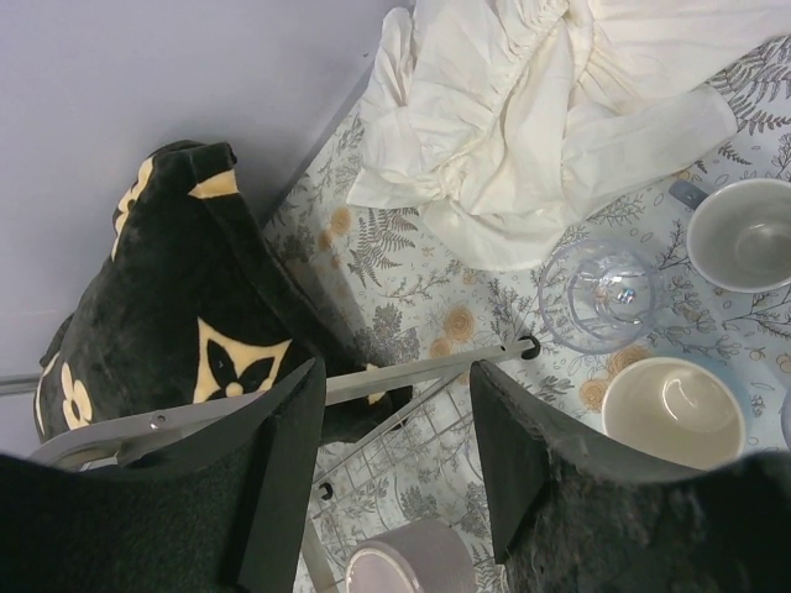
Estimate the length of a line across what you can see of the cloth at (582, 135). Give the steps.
Actual size ≈ 35.8 cm
Opposite edges: (365, 135), (731, 135)
Size in the image = 731 − 365 = 366 px
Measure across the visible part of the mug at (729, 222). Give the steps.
Actual size ≈ 6.4 cm
Opposite edges: (729, 185), (729, 289)
Size in the image = 289 − 185 = 104 px
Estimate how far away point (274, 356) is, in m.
0.549
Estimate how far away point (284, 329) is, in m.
0.559
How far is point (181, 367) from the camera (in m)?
0.528
